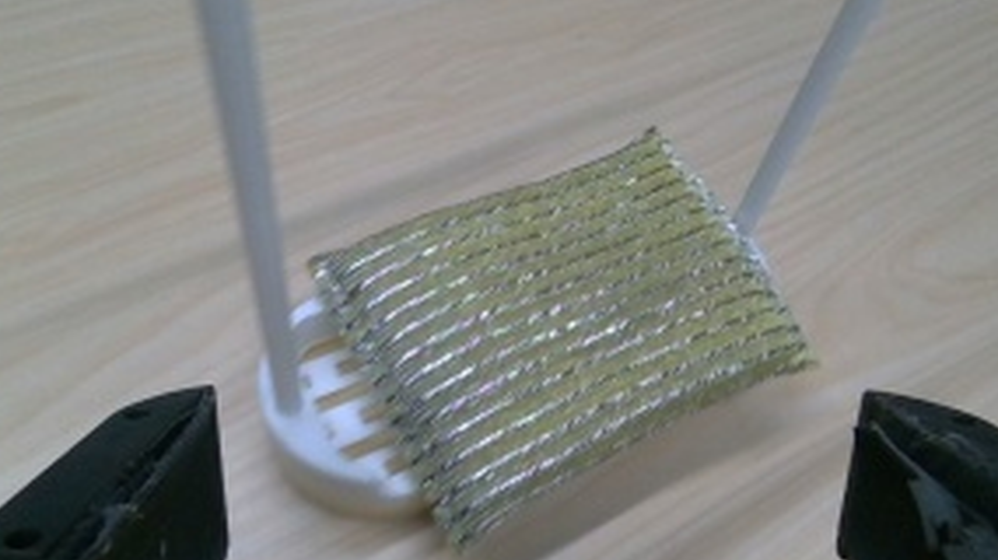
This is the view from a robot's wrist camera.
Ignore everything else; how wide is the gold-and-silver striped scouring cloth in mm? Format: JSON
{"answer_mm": 85}
